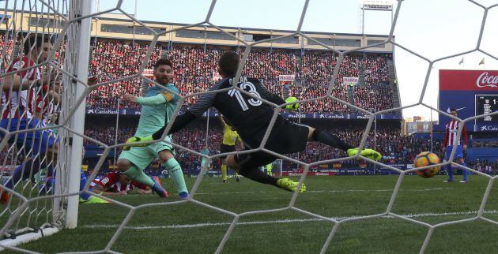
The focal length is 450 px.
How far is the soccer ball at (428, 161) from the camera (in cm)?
325.8
